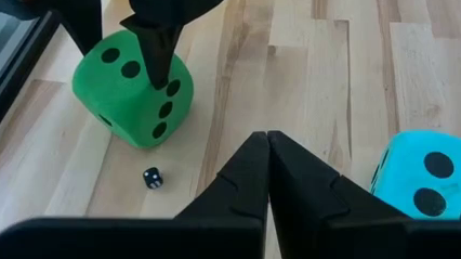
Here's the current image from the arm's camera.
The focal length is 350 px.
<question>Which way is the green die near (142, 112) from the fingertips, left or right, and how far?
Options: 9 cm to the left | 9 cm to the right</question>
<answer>9 cm to the left</answer>
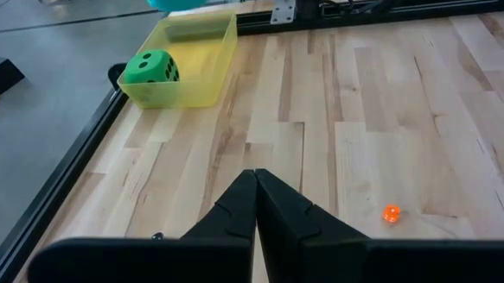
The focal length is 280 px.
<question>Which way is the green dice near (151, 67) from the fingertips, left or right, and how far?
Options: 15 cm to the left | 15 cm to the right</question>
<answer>15 cm to the left</answer>
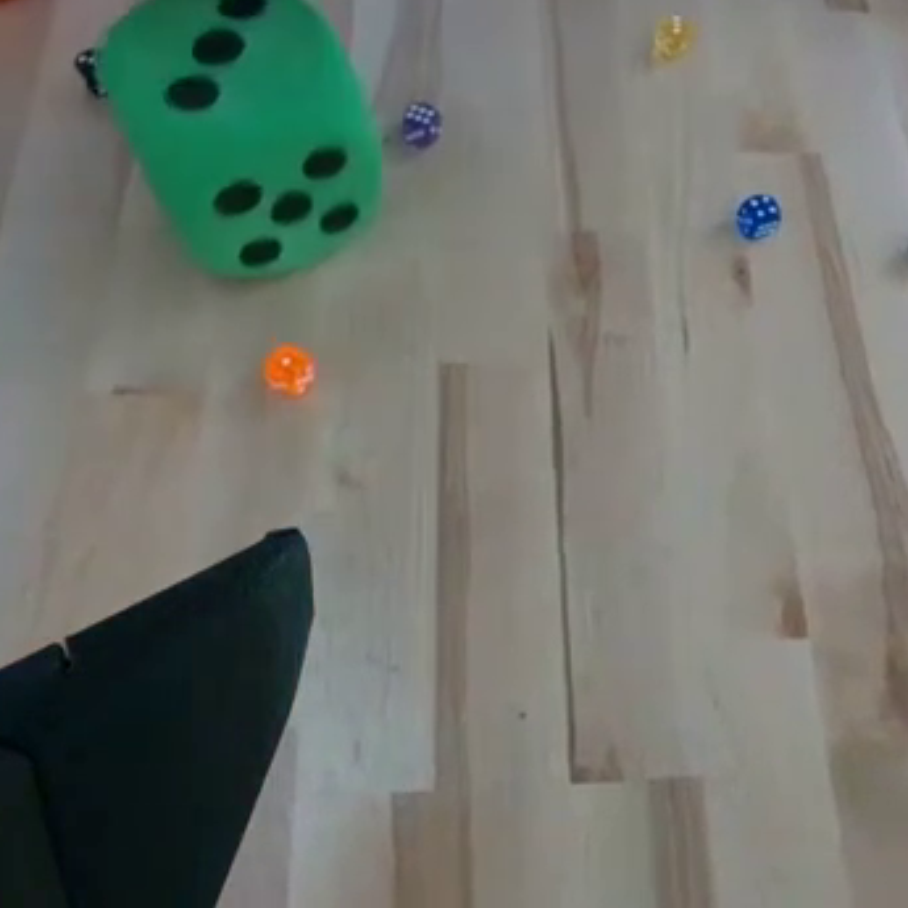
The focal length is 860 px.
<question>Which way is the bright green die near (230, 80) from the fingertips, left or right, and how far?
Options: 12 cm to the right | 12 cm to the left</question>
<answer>12 cm to the left</answer>
